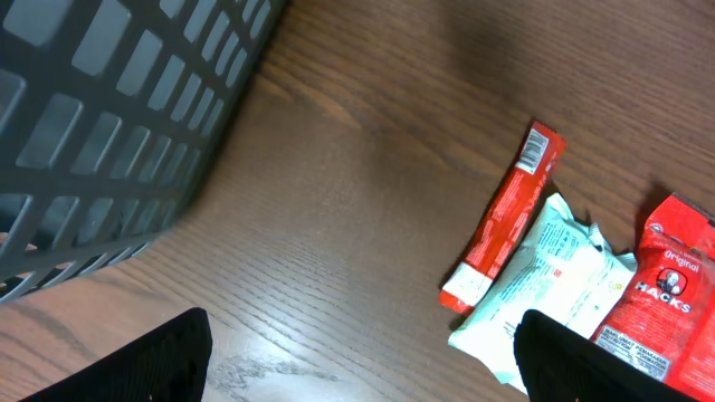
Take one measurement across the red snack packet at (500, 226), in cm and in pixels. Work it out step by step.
True span: about 15.3 cm
Edge pixels: (455, 310), (552, 132)
Span in the image = sqrt((552 - 455)^2 + (310 - 132)^2) = 203 px
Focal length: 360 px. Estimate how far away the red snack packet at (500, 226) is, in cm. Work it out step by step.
Depth = focal length * true span / span in the image = 360 * 15.3 / 203 = 27.1 cm
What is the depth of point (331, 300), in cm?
27.8
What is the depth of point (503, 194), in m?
0.270
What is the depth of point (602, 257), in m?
0.251
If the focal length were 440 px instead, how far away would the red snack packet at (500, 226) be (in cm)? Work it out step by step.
Depth = focal length * true span / span in the image = 440 * 15.3 / 203 = 33.2 cm
